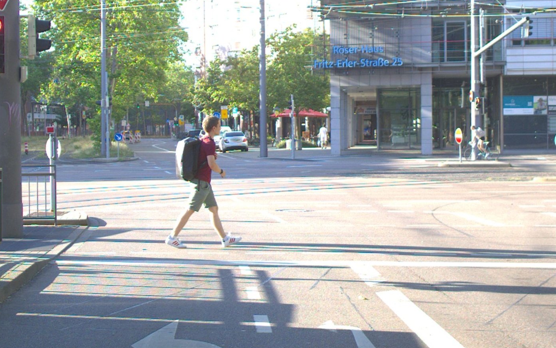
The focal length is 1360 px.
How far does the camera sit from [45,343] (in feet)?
31.7

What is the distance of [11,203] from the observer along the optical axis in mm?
15563

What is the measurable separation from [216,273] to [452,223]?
894 centimetres

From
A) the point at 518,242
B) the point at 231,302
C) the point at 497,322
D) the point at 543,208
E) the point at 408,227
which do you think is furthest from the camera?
the point at 543,208

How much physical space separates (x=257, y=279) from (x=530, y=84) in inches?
2472

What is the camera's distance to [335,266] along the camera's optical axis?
1543cm

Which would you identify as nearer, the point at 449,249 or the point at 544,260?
the point at 544,260

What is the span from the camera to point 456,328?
10.8 metres

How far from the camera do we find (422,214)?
25.0m

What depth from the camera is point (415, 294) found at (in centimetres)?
1294

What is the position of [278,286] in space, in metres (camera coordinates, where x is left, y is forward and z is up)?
(0.00, 13.40, -1.10)

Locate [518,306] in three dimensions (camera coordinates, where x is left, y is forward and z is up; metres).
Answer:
(-2.14, 12.15, -1.16)

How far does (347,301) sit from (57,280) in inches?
124

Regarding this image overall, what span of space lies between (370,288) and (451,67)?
62.7 m

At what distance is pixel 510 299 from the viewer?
1260 cm

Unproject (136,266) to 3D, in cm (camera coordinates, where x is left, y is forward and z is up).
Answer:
(158, 1513, -102)

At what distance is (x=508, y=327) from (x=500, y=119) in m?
69.9

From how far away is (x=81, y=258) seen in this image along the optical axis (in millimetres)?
16027

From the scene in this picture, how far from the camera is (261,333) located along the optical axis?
10.1 m

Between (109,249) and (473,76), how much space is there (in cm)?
6431

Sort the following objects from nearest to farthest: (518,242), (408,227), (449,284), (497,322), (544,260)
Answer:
(497,322), (449,284), (544,260), (518,242), (408,227)

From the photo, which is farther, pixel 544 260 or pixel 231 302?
pixel 544 260
